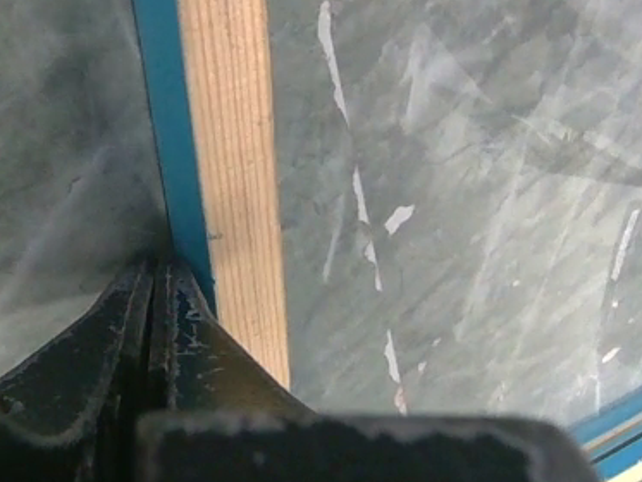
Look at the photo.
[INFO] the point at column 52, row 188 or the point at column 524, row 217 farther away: the point at column 524, row 217
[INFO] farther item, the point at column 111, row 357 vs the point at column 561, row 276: the point at column 561, row 276
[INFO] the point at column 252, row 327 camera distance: 17.0 cm
